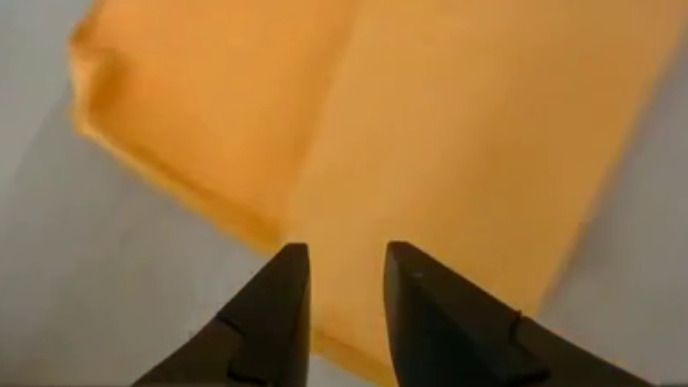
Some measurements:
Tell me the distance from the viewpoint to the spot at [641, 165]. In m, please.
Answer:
It's roughly 0.160 m from the lens.
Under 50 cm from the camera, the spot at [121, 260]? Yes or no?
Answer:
yes
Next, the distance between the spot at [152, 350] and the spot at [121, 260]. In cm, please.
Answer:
3.4 cm
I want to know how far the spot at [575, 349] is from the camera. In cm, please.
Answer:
6.7 cm, roughly.
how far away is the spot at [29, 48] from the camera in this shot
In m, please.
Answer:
The spot at [29, 48] sits about 0.212 m away.
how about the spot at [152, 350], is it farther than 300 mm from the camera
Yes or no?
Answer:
no
